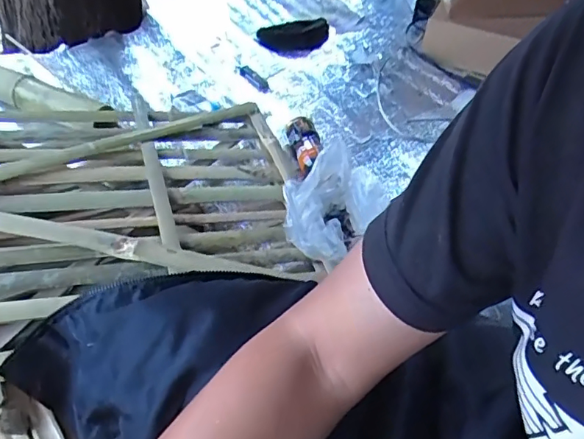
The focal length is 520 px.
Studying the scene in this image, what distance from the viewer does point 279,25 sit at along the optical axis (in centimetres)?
124.2

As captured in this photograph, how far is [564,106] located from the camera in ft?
0.80

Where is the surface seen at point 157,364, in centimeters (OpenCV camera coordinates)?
(-11.7, 12.6, 45.4)

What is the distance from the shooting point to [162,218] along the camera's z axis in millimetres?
704

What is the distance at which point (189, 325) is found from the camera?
454 millimetres

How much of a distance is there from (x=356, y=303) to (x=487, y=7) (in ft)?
3.34

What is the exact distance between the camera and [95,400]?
478 millimetres

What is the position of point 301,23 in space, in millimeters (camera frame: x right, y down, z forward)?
(23, -481, 1282)

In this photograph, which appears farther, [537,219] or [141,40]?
[141,40]

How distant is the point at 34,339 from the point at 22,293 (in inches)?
3.24

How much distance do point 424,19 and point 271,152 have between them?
0.72 m

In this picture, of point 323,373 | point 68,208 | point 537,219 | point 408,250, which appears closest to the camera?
point 537,219

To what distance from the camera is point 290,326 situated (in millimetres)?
356

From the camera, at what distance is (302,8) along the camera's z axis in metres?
1.37

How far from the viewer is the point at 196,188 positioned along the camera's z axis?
78.2 cm

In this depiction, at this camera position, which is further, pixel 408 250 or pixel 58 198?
pixel 58 198

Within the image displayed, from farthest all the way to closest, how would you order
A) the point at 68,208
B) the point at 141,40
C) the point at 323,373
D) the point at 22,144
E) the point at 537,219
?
1. the point at 141,40
2. the point at 22,144
3. the point at 68,208
4. the point at 323,373
5. the point at 537,219

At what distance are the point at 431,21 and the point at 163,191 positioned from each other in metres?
0.74

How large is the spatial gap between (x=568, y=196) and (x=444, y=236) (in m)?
0.07

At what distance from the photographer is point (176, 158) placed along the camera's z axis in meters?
0.82

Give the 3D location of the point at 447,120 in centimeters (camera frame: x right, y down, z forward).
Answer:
(31.2, -19.8, 104.6)

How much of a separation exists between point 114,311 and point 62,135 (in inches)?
15.99
